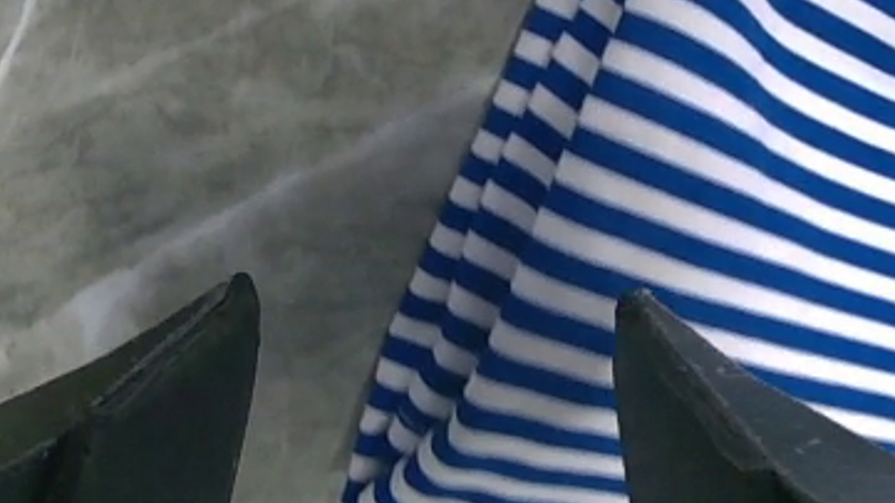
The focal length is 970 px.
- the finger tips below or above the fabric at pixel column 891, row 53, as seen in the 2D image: below
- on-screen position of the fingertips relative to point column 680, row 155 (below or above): below
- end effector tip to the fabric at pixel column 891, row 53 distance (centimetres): 10.4
